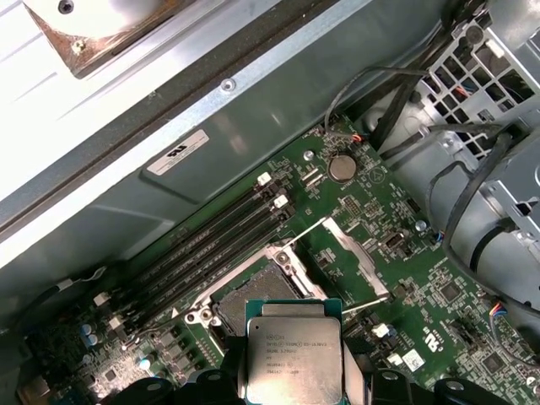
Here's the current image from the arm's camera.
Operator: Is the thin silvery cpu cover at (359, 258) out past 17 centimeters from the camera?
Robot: Yes
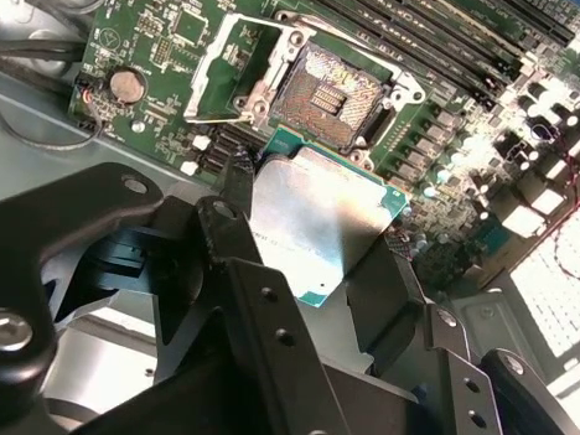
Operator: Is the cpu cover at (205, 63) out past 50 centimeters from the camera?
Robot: No
